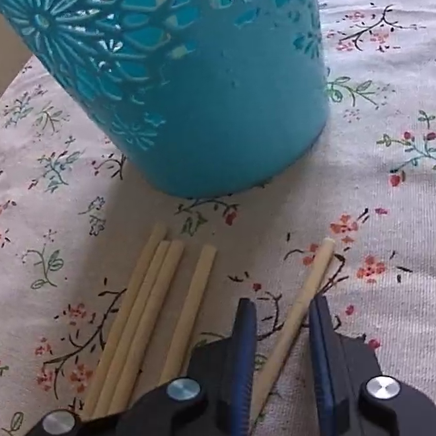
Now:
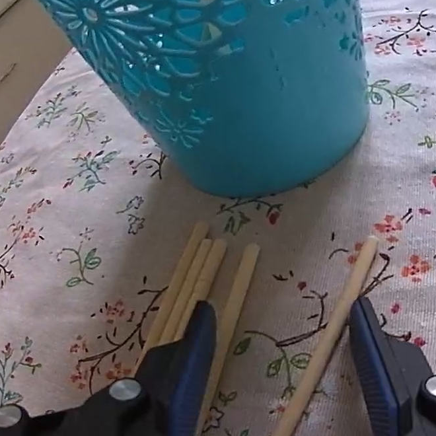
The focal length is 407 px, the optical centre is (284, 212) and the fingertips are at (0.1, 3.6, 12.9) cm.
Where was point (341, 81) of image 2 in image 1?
[296, 80]
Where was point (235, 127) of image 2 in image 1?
[190, 128]
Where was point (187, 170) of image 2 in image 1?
[145, 171]
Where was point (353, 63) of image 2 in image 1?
[310, 62]
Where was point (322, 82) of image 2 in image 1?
[276, 82]
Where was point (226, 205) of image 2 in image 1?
[184, 205]
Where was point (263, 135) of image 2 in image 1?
[217, 136]
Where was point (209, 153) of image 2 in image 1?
[165, 154]
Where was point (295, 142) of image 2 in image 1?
[250, 142]
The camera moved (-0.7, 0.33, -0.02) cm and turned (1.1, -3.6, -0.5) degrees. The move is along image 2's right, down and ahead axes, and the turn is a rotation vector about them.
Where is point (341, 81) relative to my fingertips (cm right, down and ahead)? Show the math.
Same point in image 1: (296, 80)
Lens distortion: too large to triangulate
Depth by eye: about 14.2 cm
Right of the camera: about 2.1 cm
Down from the camera: about -4.8 cm
From the fingertips = (right, down, depth) - fingertips = (2.1, -4.8, 14.2) - (0.1, 3.6, 12.9) = (2.0, -8.4, 1.3) cm
Would closing now pinch that exact spot? no
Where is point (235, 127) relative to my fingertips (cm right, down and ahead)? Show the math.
Same point in image 1: (190, 128)
Lens distortion: too large to triangulate
Depth by eye: about 13.6 cm
Right of the camera = (x - centre x) * depth / focal length = (235 - 284) * 13.6 / 407 = -1.6 cm
Down from the camera = (y - centre y) * depth / focal length = (127 - 212) * 13.6 / 407 = -2.8 cm
From the fingertips = (right, down, depth) - fingertips = (-1.6, -2.8, 13.6) - (0.1, 3.6, 12.9) = (-1.7, -6.4, 0.7) cm
Would closing now pinch that exact spot? no
